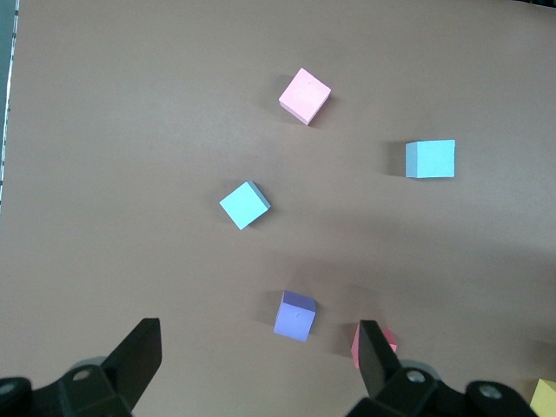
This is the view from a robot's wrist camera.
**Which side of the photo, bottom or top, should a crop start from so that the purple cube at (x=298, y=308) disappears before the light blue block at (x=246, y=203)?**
Bottom.

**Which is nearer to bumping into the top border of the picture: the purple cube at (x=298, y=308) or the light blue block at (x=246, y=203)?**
The light blue block.

